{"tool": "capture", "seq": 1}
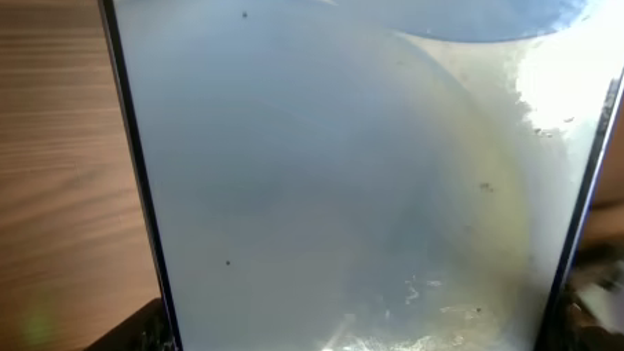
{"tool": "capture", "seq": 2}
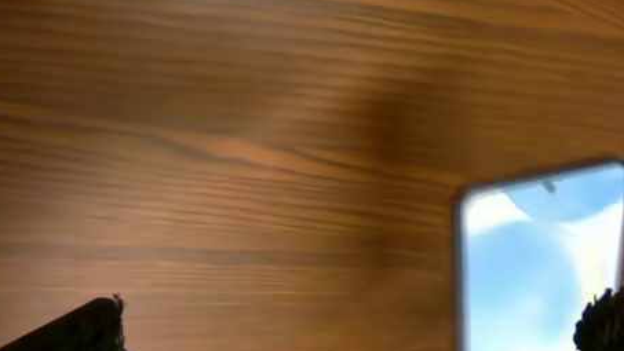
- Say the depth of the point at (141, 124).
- 23.0 centimetres
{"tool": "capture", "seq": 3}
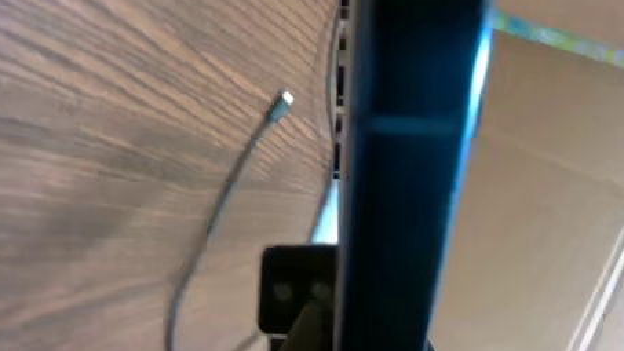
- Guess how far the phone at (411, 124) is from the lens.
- 4.2 centimetres
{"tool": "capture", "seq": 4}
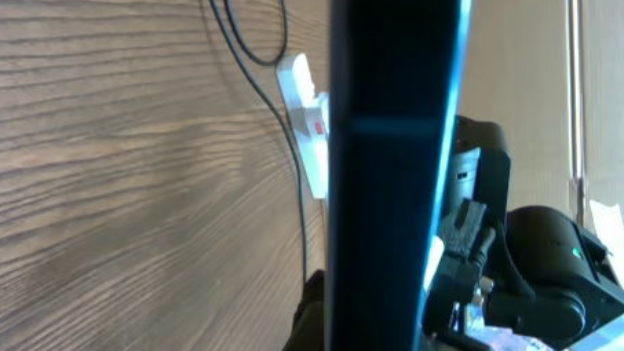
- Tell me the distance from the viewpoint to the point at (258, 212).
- 48.0 centimetres
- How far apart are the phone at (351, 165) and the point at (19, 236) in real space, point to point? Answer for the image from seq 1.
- 26.6 centimetres
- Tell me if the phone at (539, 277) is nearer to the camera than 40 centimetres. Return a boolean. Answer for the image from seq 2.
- True
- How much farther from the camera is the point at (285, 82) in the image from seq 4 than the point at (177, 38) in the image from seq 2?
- 33.7 centimetres
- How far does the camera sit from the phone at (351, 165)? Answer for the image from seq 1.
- 7.7 centimetres
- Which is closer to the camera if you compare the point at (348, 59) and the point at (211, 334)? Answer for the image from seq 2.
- The point at (348, 59)
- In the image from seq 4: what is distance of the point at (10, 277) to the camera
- 21.9 centimetres
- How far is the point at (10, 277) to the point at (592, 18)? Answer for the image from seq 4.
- 93.8 centimetres
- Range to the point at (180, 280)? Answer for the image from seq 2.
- 27.9 centimetres
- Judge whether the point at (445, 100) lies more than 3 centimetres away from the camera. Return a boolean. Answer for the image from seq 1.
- True
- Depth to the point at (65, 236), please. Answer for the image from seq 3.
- 26.0 centimetres
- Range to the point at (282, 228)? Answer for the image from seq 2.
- 28.6 centimetres
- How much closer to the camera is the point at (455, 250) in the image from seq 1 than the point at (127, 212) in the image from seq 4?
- 21.3 centimetres
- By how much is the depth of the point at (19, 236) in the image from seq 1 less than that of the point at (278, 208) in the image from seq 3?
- 22.6 centimetres
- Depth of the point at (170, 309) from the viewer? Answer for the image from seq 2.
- 28.6 centimetres
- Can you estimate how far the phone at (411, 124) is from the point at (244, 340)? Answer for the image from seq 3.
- 57.6 centimetres
